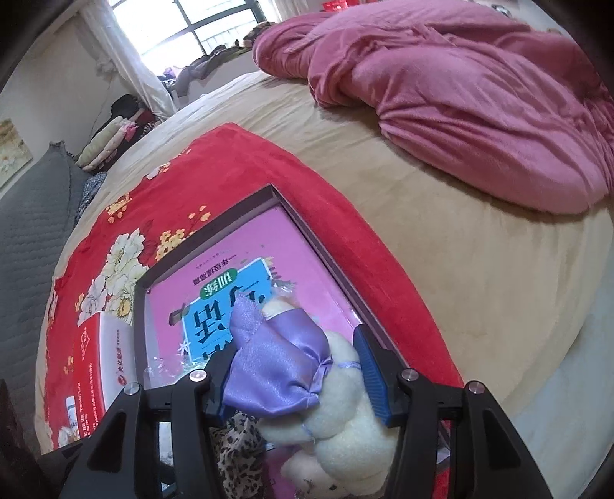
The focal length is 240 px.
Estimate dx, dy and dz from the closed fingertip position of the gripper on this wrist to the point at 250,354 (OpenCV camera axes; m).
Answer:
(-0.022, -0.004, -0.045)

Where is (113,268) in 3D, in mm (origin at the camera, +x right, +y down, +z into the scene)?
(-390, -1, 363)

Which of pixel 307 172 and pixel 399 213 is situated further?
pixel 307 172

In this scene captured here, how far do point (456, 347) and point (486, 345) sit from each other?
28 millimetres

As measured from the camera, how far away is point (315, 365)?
8.7cm

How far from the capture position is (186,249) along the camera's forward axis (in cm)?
26.6

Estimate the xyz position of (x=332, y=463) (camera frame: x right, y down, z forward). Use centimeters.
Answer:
(1.1, 7.9, 7.0)

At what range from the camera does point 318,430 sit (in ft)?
0.253

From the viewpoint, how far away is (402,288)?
6.75 inches

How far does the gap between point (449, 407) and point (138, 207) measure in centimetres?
62.7

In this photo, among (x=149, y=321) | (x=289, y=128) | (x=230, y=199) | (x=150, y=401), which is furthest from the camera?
(x=289, y=128)

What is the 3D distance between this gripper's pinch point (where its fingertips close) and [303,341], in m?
0.037

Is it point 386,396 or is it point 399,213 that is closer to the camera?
point 386,396

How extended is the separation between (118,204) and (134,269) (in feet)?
1.098

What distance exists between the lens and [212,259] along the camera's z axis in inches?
10.35

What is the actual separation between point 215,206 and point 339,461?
0.344 meters

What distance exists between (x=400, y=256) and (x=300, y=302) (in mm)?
98

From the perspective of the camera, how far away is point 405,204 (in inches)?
8.88

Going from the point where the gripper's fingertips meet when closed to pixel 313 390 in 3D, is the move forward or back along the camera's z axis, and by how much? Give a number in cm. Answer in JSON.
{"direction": "back", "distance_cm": 5.0}

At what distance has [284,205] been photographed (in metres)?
0.264

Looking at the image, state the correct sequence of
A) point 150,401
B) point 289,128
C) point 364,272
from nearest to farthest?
point 150,401 → point 364,272 → point 289,128

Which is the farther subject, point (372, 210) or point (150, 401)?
point (372, 210)

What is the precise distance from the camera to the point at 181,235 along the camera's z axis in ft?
1.068

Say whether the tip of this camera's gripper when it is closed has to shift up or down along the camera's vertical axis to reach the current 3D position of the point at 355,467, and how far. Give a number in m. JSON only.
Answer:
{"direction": "down", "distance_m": 0.043}

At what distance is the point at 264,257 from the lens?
0.240m

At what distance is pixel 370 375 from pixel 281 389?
1.39 inches

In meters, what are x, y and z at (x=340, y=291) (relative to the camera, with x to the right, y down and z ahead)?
(0.030, 0.019, 0.195)
